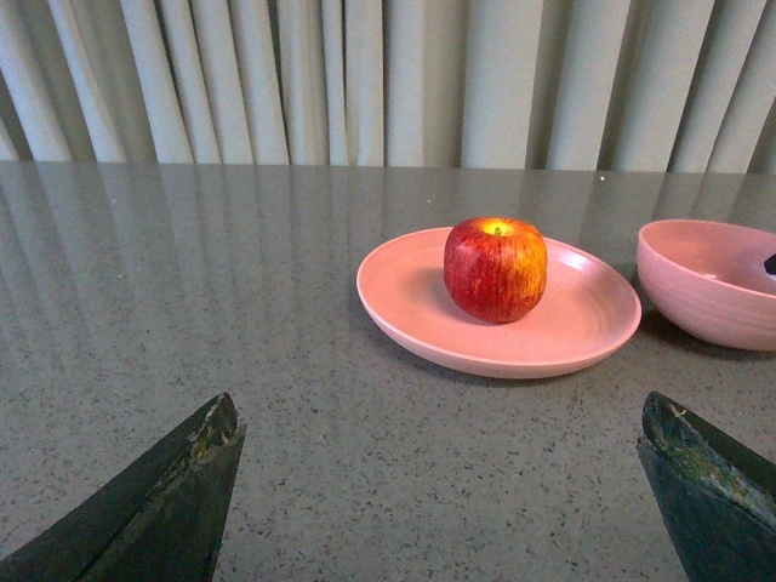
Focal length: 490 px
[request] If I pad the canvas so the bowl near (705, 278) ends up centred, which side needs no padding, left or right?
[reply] left
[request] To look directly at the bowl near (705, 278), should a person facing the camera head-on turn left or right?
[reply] left
